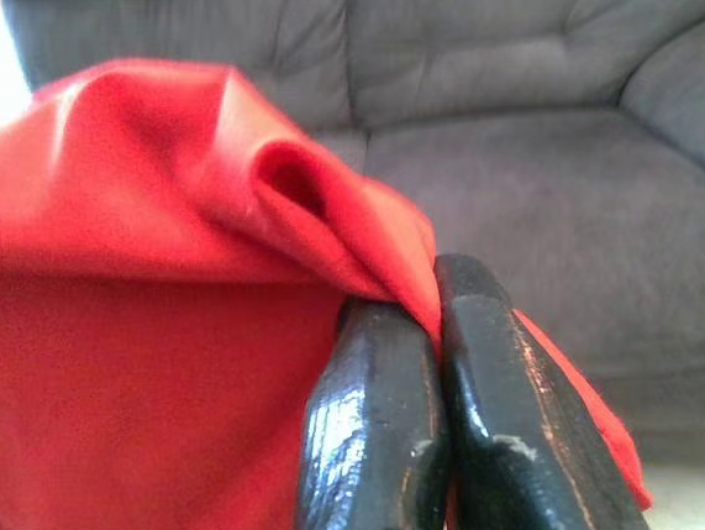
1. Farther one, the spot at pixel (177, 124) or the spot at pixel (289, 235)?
the spot at pixel (177, 124)
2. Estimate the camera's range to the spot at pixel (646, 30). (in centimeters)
approx. 84.1 centimetres
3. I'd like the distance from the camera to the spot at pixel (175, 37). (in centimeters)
approx. 88.8 centimetres
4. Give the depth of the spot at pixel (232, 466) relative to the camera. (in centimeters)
approx. 11.0 centimetres
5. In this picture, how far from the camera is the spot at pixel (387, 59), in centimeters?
approx. 88.6 centimetres
